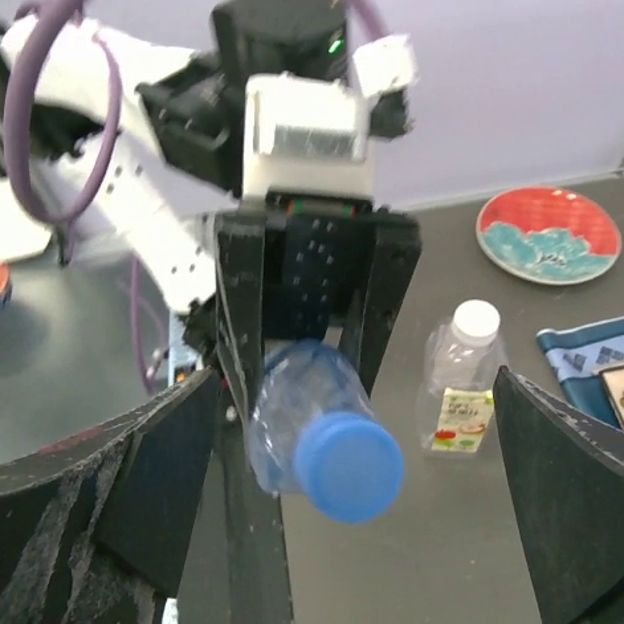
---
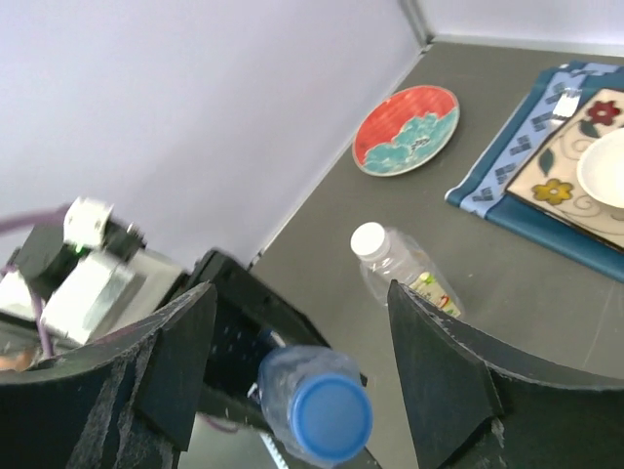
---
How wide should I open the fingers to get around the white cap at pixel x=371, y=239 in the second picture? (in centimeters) 4.2
